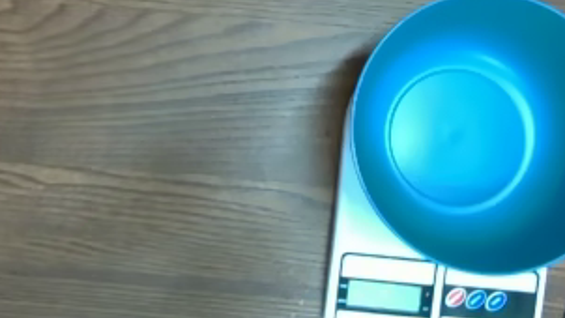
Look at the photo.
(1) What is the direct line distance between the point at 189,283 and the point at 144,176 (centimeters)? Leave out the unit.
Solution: 8.3
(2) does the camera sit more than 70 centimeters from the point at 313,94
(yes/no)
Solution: No
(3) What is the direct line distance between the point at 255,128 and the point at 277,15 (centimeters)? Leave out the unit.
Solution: 8.7
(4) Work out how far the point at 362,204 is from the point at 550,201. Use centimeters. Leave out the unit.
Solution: 12.3
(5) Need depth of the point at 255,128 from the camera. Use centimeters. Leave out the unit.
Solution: 44.9
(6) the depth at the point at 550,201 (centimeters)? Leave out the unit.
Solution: 39.7
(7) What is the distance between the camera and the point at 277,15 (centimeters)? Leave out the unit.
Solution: 45.3
